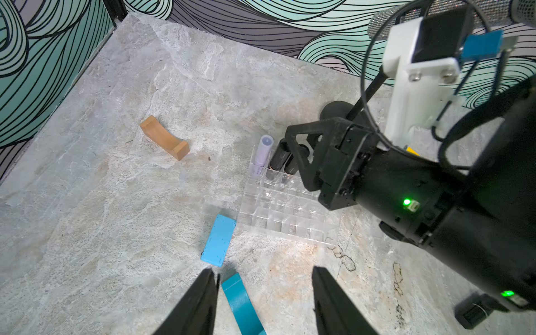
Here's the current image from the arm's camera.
1. How far apart are the fingertips and the lilac tube at (261, 152)? Use a full sentence.
The lilac tube at (261, 152) lies roughly 0.164 m from the fingertips.
2. Tell me the horizontal and vertical moves to align the end effector with the teal block at (239, 304). Use a full sentence.
Getting the TCP in line with the teal block at (239, 304) takes 0.031 m to the left and 0.158 m down.
3. How far does the TCP still need to travel forward to reach the level of the organizer at (285, 208)? Use a full sentence.
In the gripper's forward direction, the gap from the tips to the organizer at (285, 208) measures 0.187 m.
4. Which way should the end effector shift to line up with the light blue block at (219, 239), left or right? Use a full sentence.
Aligning the TCP with the light blue block at (219, 239) requires a shift to the left.
5. State the lateral offset of the organizer at (285, 208) with respect to the gripper tips. Use a full sentence.
The lateral move that lines the hand up with the organizer at (285, 208) is 0.035 m to the right.
6. How far must you still advance to be level with the wooden block at (166, 138)? Use a full sentence.
In the pointing direction, the distance still to close between the jaws and the wooden block at (166, 138) is 0.233 m.
